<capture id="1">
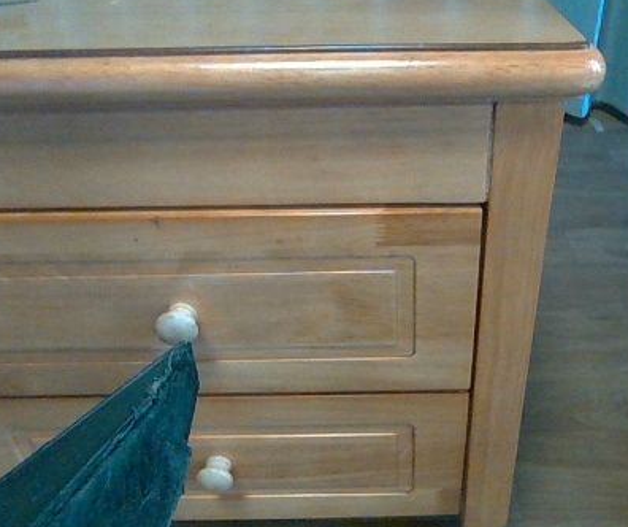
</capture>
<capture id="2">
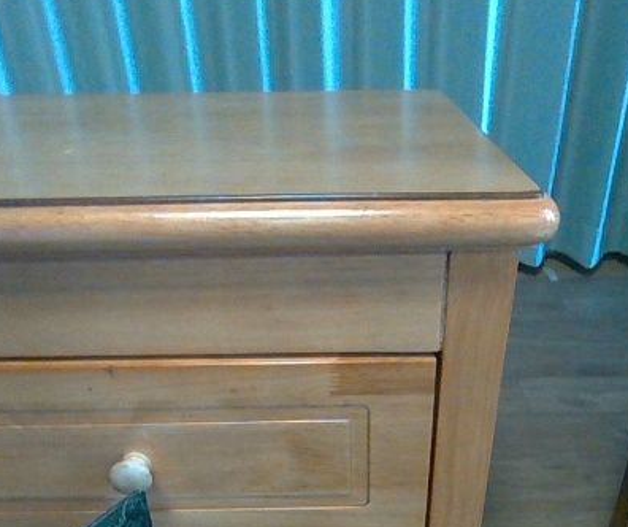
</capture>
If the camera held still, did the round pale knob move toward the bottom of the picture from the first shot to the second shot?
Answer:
Yes.
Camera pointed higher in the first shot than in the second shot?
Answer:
No.
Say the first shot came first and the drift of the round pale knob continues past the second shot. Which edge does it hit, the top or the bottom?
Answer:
The bottom.
